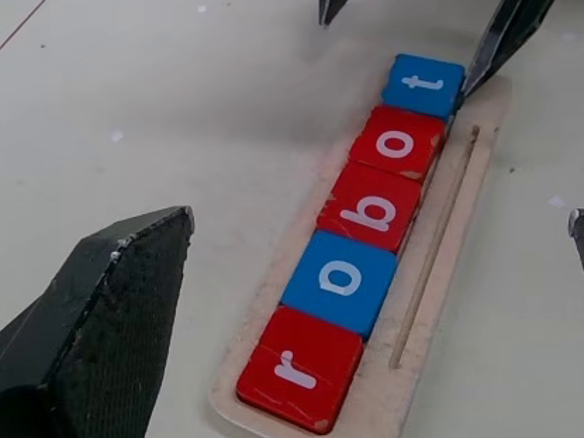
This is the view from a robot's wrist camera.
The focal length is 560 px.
Question: Is pixel <379, 348> more than 40 cm from where the picture was taken? True or false?
Answer: False

Question: Quick one: depth of pixel <275, 23>?
Answer: Approximately 27.2 cm

Question: How far apart are pixel <72, 128> and pixel <413, 21> in real space, point to point?
Answer: Approximately 16.5 cm

Question: Compared with pixel <434, 85>, is pixel <413, 21> closer to the camera? True or false?
Answer: False

Question: Please tell me the depth of pixel <90, 117> as seen from the camera.
Answer: Approximately 25.3 cm

Question: From where this photo was taken, how far away is pixel <120, 107>?
Answer: Approximately 25.4 cm

Question: Now find how far pixel <90, 117> is from pixel <434, 85>.
Answer: Approximately 15.2 cm

Question: What's the depth of pixel <72, 128> in this frame?
Answer: Approximately 25.1 cm

